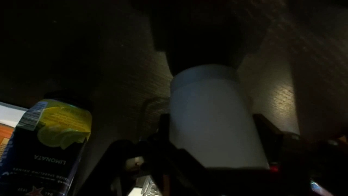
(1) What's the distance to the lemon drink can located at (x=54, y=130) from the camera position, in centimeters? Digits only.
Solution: 20.4
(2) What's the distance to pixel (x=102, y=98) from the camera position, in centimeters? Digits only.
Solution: 22.4
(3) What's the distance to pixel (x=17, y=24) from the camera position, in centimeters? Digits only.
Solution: 14.8
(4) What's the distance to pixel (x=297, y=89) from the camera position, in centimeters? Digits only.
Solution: 20.3
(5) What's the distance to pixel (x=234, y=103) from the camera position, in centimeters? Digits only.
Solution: 13.8
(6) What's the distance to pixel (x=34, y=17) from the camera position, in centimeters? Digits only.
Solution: 14.3
